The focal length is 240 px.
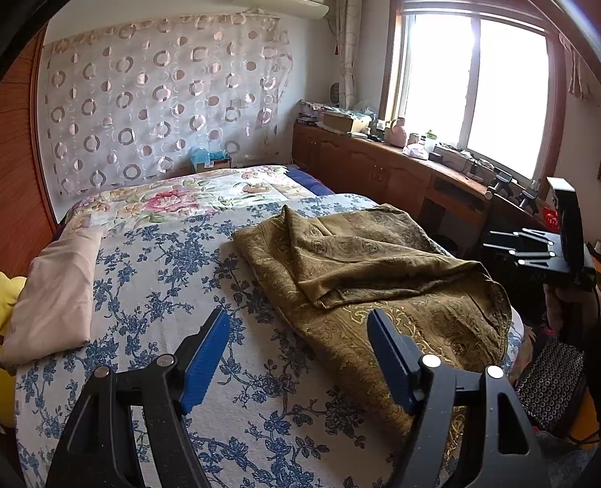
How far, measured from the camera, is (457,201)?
110.3 centimetres

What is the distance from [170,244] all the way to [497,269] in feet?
3.342

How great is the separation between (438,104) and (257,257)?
6.327ft

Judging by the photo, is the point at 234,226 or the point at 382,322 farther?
the point at 234,226

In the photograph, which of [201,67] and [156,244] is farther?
[201,67]

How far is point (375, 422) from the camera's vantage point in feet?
0.476

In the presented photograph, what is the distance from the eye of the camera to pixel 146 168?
1.607 meters

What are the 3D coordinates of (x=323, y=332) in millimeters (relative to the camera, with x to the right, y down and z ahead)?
(19, 72, 185)

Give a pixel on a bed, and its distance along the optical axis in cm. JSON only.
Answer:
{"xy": [157, 264], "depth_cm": 27.3}

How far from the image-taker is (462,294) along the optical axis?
0.777 feet

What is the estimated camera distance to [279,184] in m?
1.270

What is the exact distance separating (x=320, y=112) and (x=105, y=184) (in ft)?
6.304

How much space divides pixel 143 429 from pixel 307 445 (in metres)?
0.127

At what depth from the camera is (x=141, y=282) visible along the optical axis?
24.3 centimetres

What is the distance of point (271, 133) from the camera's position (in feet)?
6.759

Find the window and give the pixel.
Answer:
(474, 83)

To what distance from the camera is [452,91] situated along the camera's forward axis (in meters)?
1.249

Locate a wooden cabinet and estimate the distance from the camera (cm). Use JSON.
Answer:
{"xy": [374, 168], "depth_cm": 154.8}

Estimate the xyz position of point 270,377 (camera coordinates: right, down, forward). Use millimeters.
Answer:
(-25, 112, 177)
